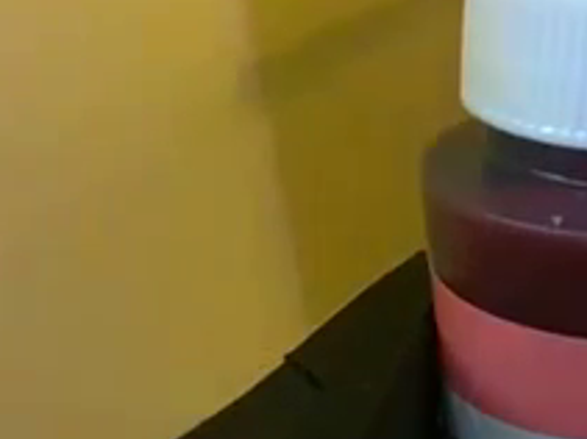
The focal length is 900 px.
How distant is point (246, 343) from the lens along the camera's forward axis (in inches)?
5.07

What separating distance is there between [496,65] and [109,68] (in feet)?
0.196

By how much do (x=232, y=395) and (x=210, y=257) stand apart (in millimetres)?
21

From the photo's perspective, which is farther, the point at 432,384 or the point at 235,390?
the point at 235,390

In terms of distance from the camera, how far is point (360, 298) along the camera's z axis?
0.090 meters

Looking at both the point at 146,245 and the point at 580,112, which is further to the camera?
the point at 146,245

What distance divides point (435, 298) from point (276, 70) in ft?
0.139

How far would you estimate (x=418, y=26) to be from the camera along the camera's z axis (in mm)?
110

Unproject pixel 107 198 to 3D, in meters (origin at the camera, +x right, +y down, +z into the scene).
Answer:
(-0.023, -0.003, 0.125)

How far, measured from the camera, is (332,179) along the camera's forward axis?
0.389 ft

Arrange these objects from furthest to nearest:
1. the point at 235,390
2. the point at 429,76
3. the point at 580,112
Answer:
the point at 235,390, the point at 429,76, the point at 580,112

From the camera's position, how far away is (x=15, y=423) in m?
0.139

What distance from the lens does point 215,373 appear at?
131 mm

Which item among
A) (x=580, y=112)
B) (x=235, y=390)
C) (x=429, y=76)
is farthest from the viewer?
(x=235, y=390)

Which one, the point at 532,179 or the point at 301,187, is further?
the point at 301,187

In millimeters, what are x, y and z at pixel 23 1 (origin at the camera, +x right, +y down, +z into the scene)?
(-32, -27, 117)

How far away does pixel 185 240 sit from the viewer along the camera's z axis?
0.410ft

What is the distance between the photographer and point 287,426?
2.62 inches

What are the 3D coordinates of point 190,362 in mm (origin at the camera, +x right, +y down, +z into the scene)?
(-13, 19, 131)

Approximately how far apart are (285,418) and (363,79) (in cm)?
5.6

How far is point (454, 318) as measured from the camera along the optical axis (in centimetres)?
8.0

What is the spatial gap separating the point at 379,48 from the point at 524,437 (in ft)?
0.175

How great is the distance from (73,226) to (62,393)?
0.98 inches
